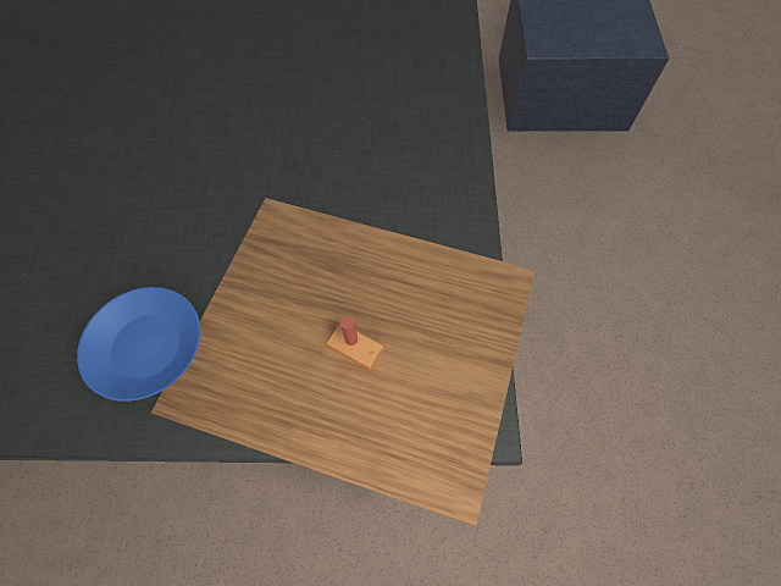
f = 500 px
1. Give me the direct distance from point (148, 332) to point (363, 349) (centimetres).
34.8 cm
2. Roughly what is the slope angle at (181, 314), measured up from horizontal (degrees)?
30°
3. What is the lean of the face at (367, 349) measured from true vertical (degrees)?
89°
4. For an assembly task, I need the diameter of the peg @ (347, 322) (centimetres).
2.0 cm
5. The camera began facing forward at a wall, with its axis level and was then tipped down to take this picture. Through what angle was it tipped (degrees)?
64°
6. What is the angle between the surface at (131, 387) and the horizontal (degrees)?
29°
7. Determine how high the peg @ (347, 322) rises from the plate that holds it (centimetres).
6.7 cm
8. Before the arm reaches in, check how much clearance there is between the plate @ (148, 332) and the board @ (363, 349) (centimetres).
19.5 cm
